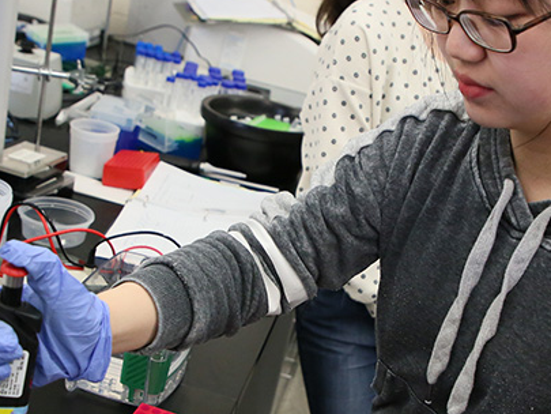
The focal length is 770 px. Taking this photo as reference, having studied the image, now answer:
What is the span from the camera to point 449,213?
0.94m

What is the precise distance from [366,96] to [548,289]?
0.75m

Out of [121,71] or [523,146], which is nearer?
[523,146]

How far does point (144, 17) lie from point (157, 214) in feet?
5.72

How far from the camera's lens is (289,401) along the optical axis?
2.72 metres

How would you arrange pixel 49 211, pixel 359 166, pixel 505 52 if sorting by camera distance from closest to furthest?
pixel 505 52 → pixel 359 166 → pixel 49 211

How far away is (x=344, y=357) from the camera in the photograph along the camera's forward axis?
1.47 meters

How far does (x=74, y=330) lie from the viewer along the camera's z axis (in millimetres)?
816

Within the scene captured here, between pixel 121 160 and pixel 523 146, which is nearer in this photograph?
pixel 523 146

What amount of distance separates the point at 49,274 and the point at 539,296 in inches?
20.8

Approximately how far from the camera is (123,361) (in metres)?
1.07

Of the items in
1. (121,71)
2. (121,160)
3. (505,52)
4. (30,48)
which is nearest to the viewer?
(505,52)

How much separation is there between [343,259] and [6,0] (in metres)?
0.94

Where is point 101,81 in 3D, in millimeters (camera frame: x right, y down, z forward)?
(-541, -390, 2469)

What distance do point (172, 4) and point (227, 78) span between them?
2.77 feet

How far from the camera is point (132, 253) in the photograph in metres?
1.40

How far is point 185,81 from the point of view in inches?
85.2

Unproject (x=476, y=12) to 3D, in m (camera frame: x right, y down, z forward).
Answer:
(0.21, -0.20, 0.81)

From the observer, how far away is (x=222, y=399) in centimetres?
117

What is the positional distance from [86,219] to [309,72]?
115 centimetres

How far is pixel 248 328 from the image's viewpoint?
1.37 m

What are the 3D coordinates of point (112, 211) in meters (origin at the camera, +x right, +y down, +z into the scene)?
(-0.35, 0.01, 1.68)

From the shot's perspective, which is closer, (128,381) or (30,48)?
(128,381)
